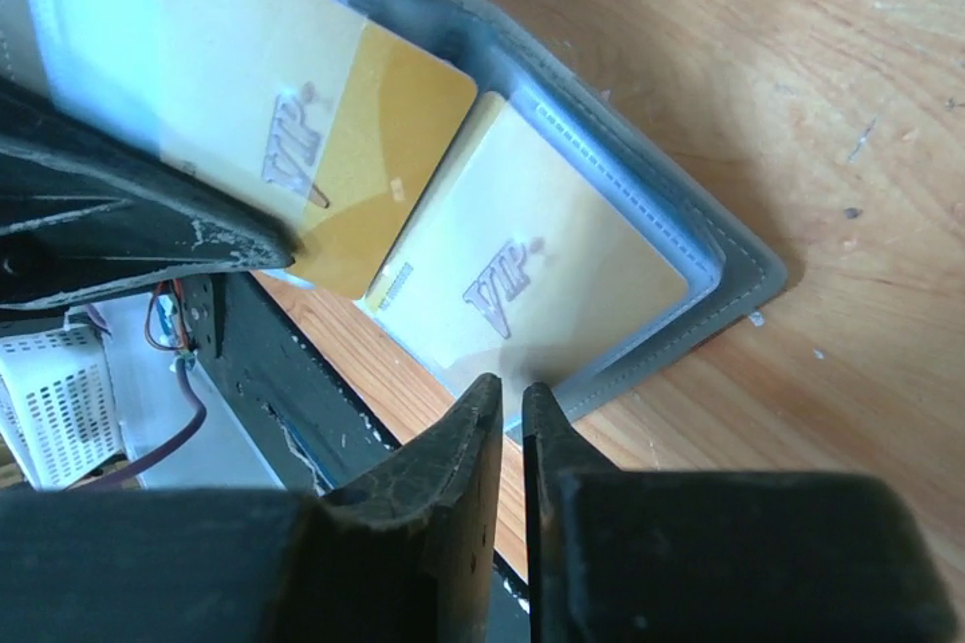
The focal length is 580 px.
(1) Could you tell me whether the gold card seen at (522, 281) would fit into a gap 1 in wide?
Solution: no
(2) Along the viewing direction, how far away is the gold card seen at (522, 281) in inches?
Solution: 5.2 in
